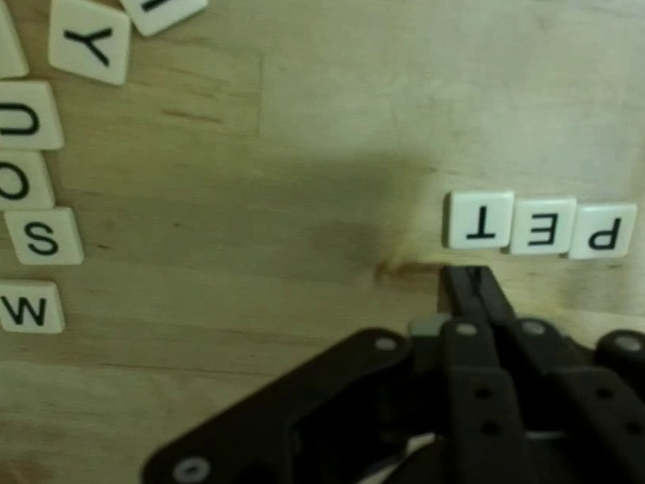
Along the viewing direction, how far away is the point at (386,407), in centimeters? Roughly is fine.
12

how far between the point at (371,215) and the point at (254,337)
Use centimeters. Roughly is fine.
6

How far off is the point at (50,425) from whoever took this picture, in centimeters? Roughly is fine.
22

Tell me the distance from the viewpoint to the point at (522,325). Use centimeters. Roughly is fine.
13

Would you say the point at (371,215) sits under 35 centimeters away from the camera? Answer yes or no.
Yes.

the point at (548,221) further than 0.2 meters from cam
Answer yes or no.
No.

